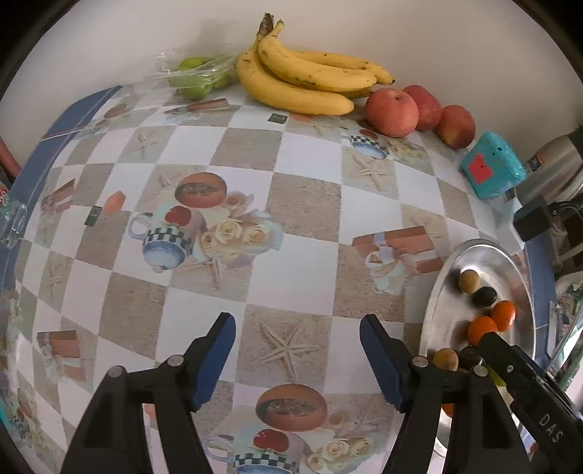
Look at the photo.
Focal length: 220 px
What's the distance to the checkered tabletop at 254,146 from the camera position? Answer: It's 8.3 inches away.
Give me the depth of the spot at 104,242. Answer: Around 6.3 inches.
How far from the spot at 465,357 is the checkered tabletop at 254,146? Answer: Somewhere around 11.7 inches.
